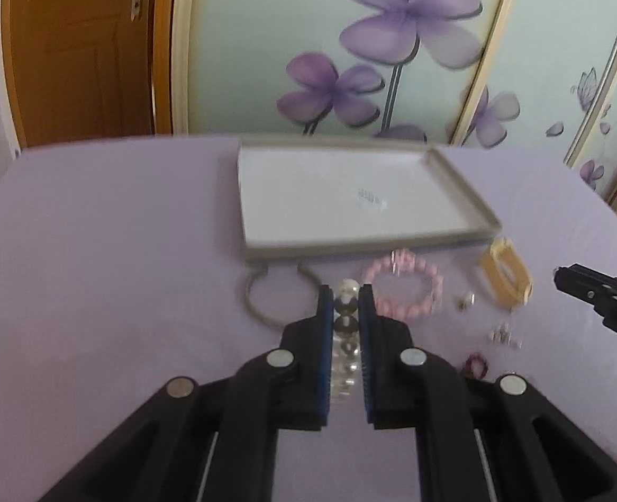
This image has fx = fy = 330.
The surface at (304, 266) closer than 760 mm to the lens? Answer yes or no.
Yes

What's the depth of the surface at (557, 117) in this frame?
The surface at (557, 117) appears at a camera distance of 1024 mm.

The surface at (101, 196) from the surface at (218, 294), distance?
The surface at (101, 196) and the surface at (218, 294) sit about 222 mm from each other.

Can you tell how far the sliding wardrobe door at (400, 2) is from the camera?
The distance between the lens and the sliding wardrobe door at (400, 2) is 627 mm.

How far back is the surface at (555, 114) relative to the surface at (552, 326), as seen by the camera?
The depth gap between the surface at (552, 326) and the farther surface at (555, 114) is 718 mm.

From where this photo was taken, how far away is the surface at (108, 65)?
The depth of the surface at (108, 65) is 1024 mm.

